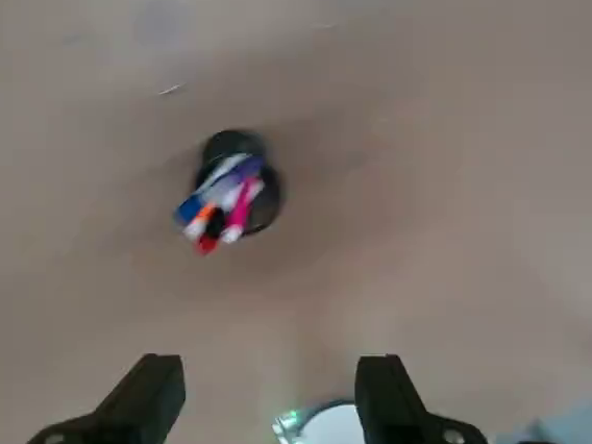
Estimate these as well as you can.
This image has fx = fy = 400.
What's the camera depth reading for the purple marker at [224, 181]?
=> 38.3 centimetres
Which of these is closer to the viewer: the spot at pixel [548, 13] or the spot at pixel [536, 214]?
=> the spot at pixel [548, 13]
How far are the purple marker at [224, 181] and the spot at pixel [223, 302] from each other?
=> 23.8 centimetres
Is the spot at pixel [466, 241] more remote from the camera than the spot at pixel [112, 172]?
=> yes
